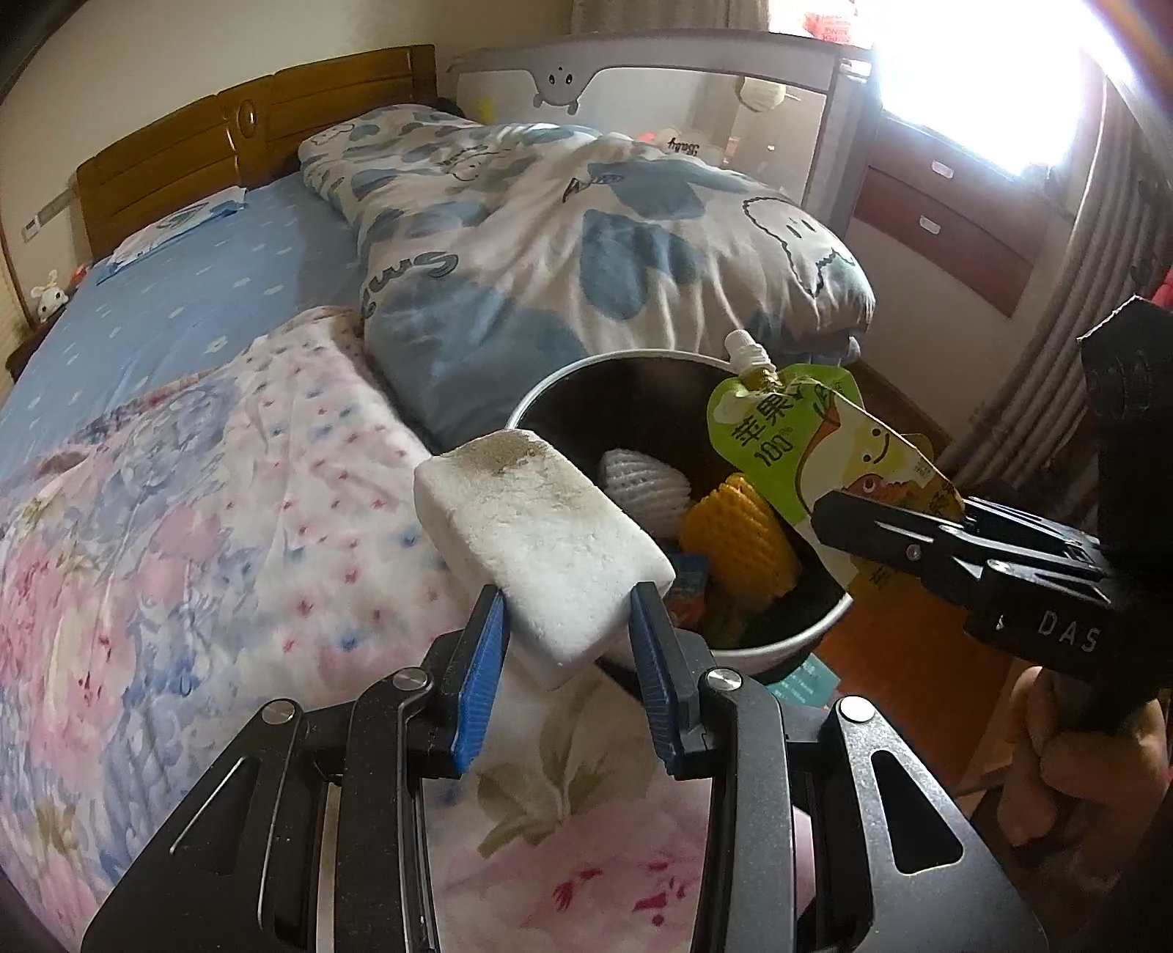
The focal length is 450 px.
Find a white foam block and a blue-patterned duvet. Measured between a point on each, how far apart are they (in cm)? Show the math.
White foam block: at (511, 514), depth ≈ 12.9 cm
Blue-patterned duvet: at (515, 253), depth ≈ 35.3 cm
Offset in the image plane ≈ 20.7 cm
Depth offset = 35.3 - 12.9 = 22.4 cm
Straight-line distance = sqrt(offset in the image plane^2 + depth offset^2) = sqrt(20.7^2 + 22.4^2) = 30.5 cm
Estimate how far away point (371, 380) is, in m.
0.315
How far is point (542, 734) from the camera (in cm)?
14.7
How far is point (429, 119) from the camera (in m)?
1.267
